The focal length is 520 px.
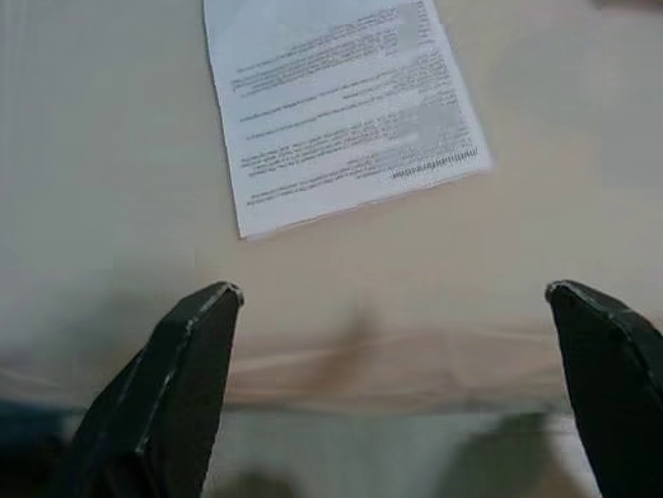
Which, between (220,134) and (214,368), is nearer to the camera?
(214,368)

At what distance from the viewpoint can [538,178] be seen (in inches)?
8.18

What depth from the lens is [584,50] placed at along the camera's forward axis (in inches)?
8.81

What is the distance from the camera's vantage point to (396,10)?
0.25m

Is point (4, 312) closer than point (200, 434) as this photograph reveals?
No

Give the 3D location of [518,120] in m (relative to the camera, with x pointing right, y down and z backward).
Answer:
(0.080, -0.055, -0.218)

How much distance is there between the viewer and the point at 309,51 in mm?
248

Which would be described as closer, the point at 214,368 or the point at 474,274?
the point at 214,368

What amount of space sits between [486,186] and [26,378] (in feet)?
0.73

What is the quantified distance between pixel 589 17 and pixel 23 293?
0.28m

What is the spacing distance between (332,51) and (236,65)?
0.05 m

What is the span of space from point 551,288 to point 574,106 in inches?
5.48

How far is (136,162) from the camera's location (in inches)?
9.54

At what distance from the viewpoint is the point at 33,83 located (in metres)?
0.27

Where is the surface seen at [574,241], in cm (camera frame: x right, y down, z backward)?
(9.5, -0.3, -19.7)

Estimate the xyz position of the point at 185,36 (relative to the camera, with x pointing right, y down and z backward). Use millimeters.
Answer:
(-74, -108, -266)

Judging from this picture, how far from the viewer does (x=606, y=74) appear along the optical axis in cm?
21.7

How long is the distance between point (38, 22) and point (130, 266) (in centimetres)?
16.0

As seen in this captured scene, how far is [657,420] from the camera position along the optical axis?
0.07m

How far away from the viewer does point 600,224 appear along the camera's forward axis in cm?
19.7

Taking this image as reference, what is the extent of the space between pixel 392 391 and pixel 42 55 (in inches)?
9.69
